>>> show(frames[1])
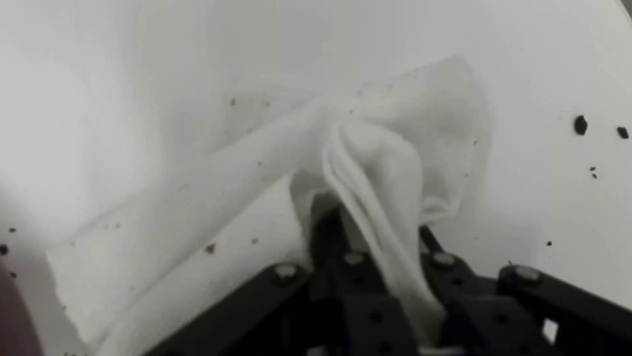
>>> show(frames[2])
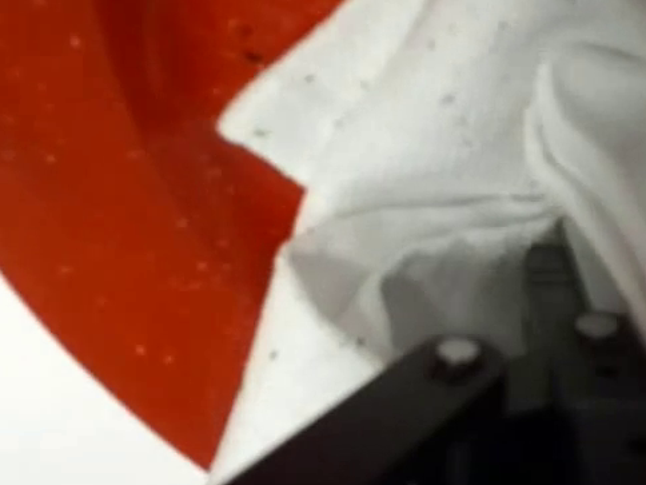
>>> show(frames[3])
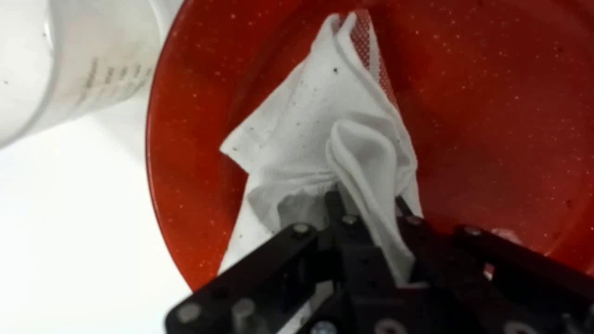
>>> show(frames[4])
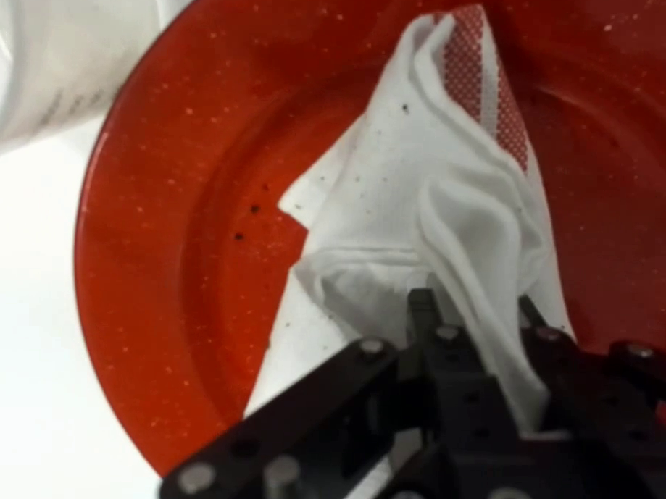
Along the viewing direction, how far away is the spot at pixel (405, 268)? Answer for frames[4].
Approx. 155 mm.

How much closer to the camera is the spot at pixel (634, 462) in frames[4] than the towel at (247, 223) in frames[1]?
70 mm.

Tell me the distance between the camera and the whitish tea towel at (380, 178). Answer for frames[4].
Approx. 156 mm.

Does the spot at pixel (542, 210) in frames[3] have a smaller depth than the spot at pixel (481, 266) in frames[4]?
No.

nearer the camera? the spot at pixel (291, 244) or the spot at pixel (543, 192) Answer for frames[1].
The spot at pixel (291, 244).

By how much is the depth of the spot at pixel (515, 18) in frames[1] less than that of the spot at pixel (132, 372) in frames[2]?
32 mm.

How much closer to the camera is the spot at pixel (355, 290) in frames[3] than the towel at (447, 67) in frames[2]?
58 mm.

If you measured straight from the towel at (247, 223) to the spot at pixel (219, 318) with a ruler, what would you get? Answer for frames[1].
Approx. 52 mm.

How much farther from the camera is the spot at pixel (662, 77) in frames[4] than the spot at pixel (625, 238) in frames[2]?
23 mm.

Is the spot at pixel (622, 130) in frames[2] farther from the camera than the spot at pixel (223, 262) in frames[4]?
No.

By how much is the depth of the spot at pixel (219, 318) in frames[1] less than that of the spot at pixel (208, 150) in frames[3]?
64 mm.

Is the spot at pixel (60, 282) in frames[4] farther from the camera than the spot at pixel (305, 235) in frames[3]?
Yes.

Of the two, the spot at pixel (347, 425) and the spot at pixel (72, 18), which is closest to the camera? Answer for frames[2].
The spot at pixel (347, 425).

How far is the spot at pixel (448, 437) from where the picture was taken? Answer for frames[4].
Approx. 87 mm.

